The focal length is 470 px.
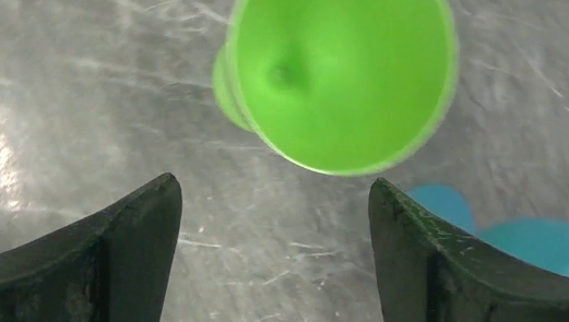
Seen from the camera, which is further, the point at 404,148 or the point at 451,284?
the point at 404,148

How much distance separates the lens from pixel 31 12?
28.7 cm

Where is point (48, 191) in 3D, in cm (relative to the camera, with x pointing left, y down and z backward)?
(14.9, 1.9, -30.1)

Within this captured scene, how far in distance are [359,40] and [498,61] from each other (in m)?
0.20

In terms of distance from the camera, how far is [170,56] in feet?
1.01

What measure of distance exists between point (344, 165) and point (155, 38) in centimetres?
19.0

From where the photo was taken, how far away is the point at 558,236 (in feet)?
0.70

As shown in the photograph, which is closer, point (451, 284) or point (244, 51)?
point (451, 284)

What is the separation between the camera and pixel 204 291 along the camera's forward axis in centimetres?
33.0

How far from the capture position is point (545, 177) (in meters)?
0.38

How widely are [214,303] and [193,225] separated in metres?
0.06

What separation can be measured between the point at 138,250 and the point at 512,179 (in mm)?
336

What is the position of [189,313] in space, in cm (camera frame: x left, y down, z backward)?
(6.5, 10.4, -32.9)

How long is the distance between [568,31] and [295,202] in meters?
0.26

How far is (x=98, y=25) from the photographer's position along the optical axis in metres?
0.29

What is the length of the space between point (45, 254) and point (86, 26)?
244 millimetres

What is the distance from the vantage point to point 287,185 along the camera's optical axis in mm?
333

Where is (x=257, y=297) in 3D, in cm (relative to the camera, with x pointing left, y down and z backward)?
(1.9, 9.5, -33.8)

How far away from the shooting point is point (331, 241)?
34.5 cm

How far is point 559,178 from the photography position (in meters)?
0.38

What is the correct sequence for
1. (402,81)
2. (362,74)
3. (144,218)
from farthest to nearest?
(362,74) → (402,81) → (144,218)

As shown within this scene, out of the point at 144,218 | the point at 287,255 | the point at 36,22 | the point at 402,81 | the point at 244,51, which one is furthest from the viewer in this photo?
the point at 287,255

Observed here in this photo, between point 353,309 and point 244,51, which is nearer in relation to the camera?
point 244,51
